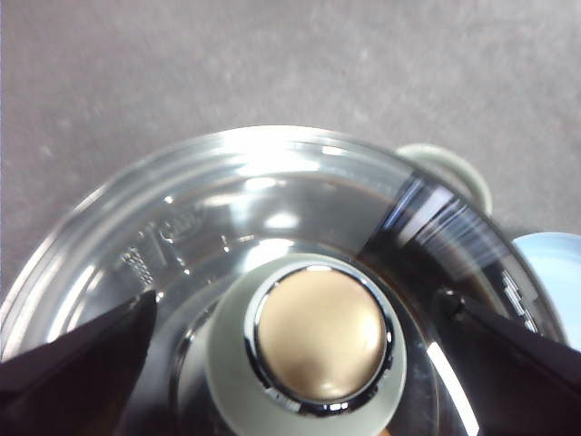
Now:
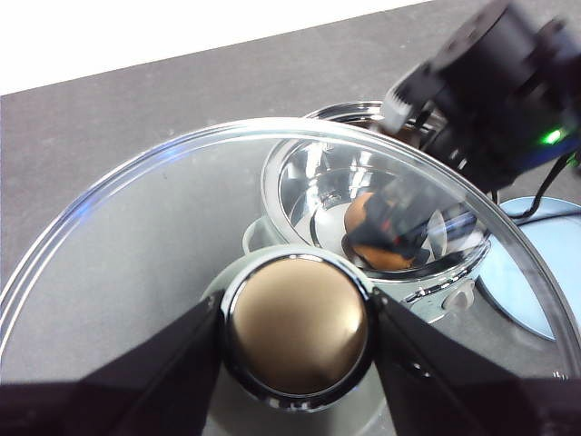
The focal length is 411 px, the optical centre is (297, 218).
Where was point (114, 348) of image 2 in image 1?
out of view
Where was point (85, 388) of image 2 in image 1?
on the gripper
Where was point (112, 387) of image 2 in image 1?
on the gripper
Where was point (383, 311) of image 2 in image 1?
on the gripper
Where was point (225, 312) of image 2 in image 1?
on the gripper
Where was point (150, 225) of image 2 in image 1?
out of view
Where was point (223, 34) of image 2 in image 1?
out of view
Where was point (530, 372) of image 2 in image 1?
out of view
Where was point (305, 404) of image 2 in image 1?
moved
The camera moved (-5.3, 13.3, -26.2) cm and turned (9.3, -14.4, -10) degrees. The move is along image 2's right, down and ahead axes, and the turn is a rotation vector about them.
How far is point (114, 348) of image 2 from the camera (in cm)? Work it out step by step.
In image 1: out of view, so can't triangulate
Estimated depth ≈ 46.0 cm
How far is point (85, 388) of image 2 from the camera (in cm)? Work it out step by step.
In image 1: it moves with the camera, so can't triangulate
Estimated depth ≈ 5.7 cm
